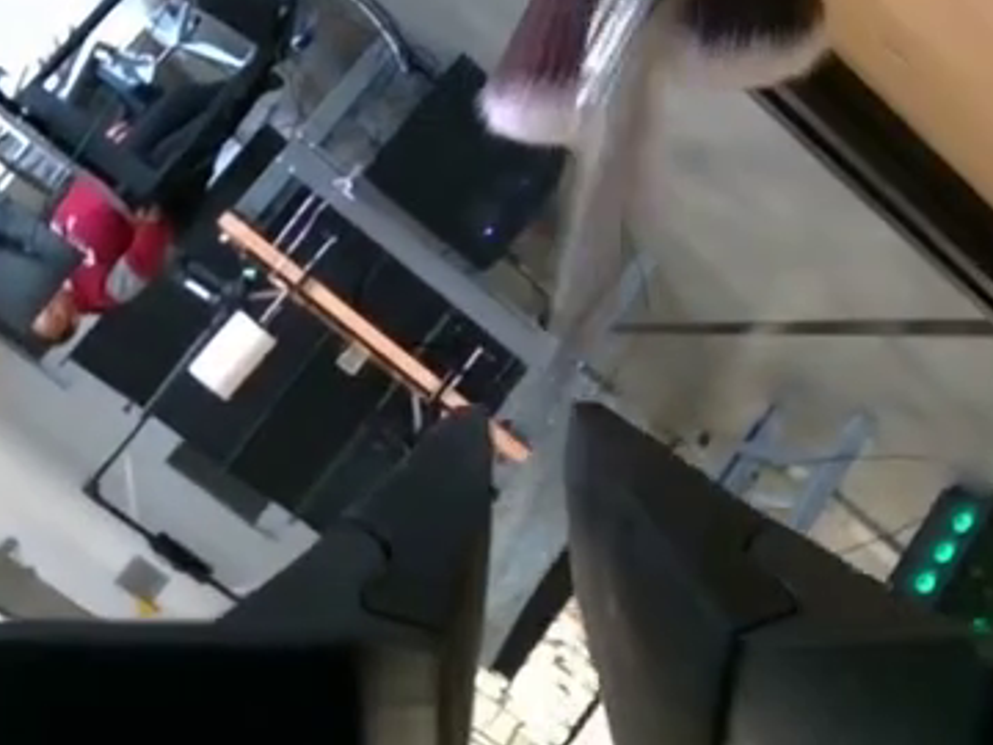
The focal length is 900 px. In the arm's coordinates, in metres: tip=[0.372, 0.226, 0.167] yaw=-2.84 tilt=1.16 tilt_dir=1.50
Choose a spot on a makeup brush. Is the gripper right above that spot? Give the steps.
Makeup brush: pixel (754, 45)
Going straight down, the gripper lands: above the picture
Error right in the picture ~ -0.011 m
Error up in the picture ~ 0.006 m (as if seen from straight overhead; perspective puts the point's pixel below the landing spot)
Picture right, in the arm's axes = (cos(yaw), sin(yaw)) = (cos(-2.84), sin(-2.84)) = (-0.955, -0.297)
Picture up, in the arm's axes = (-sin(yaw), cos(yaw)) = (0.297, -0.955)
Move = error right * picture right + error up * picture up = -0.011 * (-0.955, -0.297) + 0.006 * (0.297, -0.955) = (0.012, -0.002) m
Goal = tip + move = (0.372, 0.226) + (0.012, -0.002) = (0.384, 0.224) m
Length of the move = sqrt(0.012**2 + (-0.002)**2) = 0.012 m
Lined up (within 0.02 m)? 0.012 < 0.02, so yes
